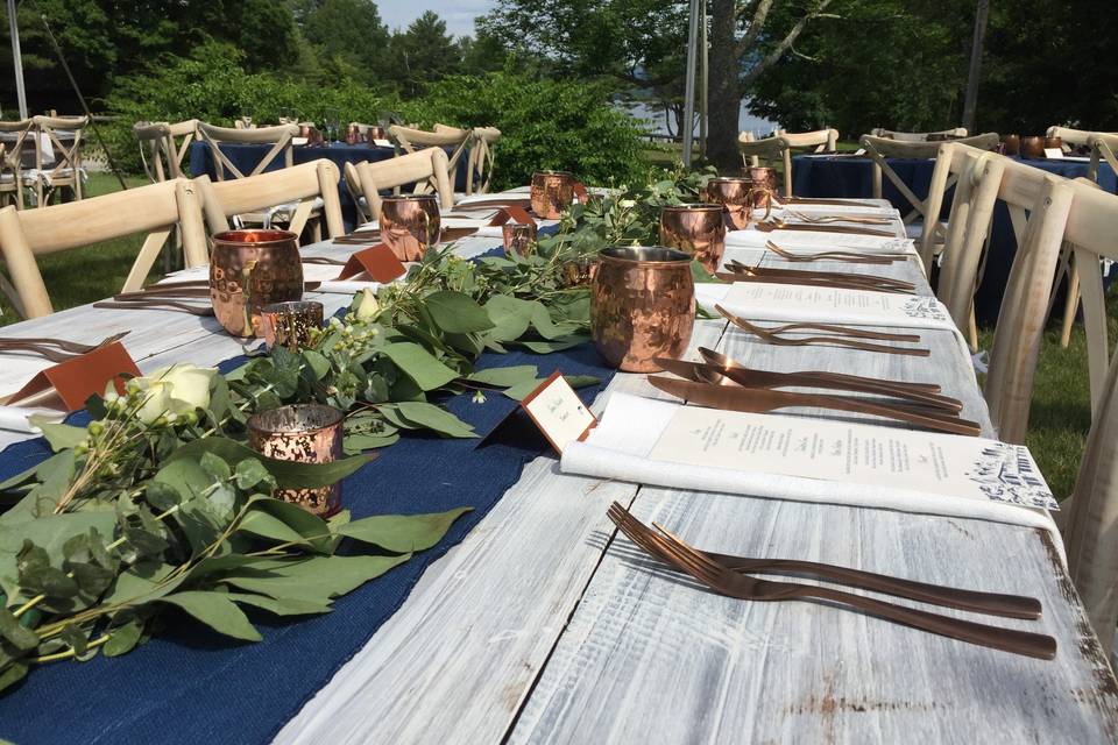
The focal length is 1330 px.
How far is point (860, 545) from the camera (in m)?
0.636
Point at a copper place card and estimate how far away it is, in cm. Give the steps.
Position in the image: (83, 376)
Opposite edges: (8, 399), (134, 361)
Apparent span = sqrt((134 - 8)^2 + (399 - 361)^2) = 132 px
Physical span: about 8.1 cm
Depth = focal length * physical span / apparent span = 1330 * 8.1 / 132 = 81.6 cm
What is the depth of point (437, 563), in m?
0.622
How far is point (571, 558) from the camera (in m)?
0.628
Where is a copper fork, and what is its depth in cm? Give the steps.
Position in the image: (843, 597)
Opposite edges: (641, 545), (1053, 653)
Apparent span = sqrt((1053 - 641)^2 + (653 - 545)^2) = 426 px
Physical span: about 18.8 cm
Depth = focal length * physical span / apparent span = 1330 * 18.8 / 426 = 58.7 cm
